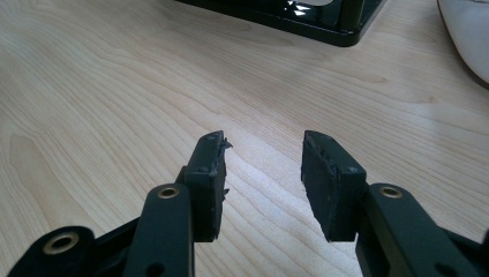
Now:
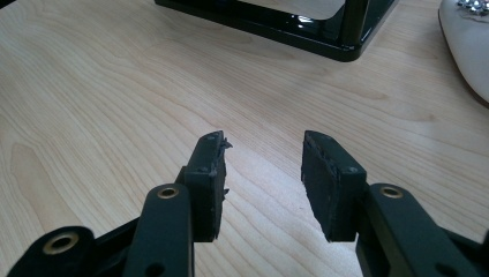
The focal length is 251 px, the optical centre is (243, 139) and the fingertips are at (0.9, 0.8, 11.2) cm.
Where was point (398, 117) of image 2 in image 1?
[398, 99]
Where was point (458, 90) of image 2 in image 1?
[457, 72]
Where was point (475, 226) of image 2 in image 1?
[476, 203]
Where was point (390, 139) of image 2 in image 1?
[390, 120]
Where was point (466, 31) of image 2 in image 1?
[465, 12]
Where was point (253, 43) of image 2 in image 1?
[251, 30]
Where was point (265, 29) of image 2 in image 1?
[264, 16]
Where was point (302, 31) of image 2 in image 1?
[301, 18]
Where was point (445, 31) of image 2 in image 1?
[444, 15]
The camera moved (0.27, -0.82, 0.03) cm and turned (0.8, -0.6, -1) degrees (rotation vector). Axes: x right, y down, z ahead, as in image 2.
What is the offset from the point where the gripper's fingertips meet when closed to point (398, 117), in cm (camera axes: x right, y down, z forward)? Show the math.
In image 1: (398, 99)
Lens distortion: small
Corrected for the turn = (398, 99) rotated by (-0.8, 0.6, 1) degrees = (402, 105)
Parallax in y = 105 - 117 = -12 px
Pixels from centre = 105 - 139 = -34 px
Depth = (focal length * move down - pixels from centre * move ahead) / parallax = (251 * (-0.82) - (-34) * 0.03) / (-12) = (-205.82 - (-1.02)) / (-12) = -204.8 / (-12) = 17.1 cm
Right of the camera = (x - centre x) * depth / focal length = (398 - 243) * 17.1 / 251 = 10.6 cm
Down from the camera = (y - centre y) * depth / focal length = (117 - 139) * 17.1 / 251 = -1.5 cm
From the fingertips = (right, down, depth) - fingertips = (10.6, -1.5, 17.1) - (0.9, 0.8, 11.2) = (9.7, -2.3, 5.9) cm
Between the fingers? no
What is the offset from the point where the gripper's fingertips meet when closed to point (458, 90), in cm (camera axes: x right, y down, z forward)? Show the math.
In image 1: (457, 72)
Lens distortion: small
Corrected for the turn = (457, 72) rotated by (-0.8, 0.6, 1) degrees = (462, 79)
Parallax in y = 79 - 90 = -11 px
Pixels from centre = 79 - 139 = -60 px
Depth = (focal length * move down - pixels from centre * move ahead) / parallax = (251 * (-0.82) - (-60) * 0.03) / (-11) = (-205.82 - (-1.8)) / (-11) = -204.02 / (-11) = 18.5 cm
Right of the camera ≈ 16.0 cm
Down from the camera ≈ -3.6 cm
From the fingertips = (right, down, depth) - fingertips = (16.0, -3.6, 18.5) - (0.9, 0.8, 11.2) = (15.1, -4.4, 7.3) cm
Between the fingers? no
